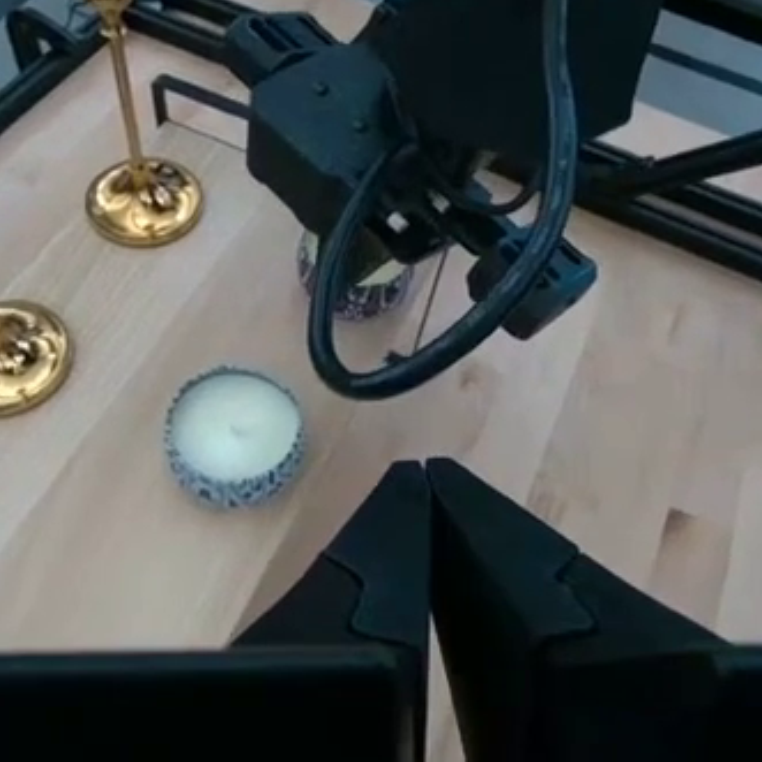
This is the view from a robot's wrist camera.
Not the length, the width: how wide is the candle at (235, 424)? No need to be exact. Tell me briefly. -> It measures about 2 in.
